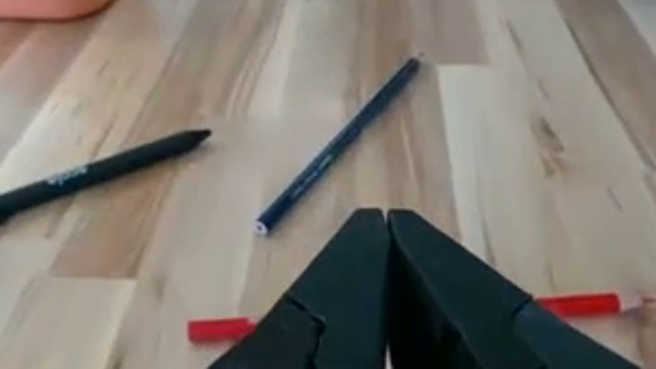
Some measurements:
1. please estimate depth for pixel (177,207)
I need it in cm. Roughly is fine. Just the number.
32
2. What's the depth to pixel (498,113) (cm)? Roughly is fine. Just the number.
38
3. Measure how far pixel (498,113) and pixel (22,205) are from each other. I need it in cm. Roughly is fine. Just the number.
24
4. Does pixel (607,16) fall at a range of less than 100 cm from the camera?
yes
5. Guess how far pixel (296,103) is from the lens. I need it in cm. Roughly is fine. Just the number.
39
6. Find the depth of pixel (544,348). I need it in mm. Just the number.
65
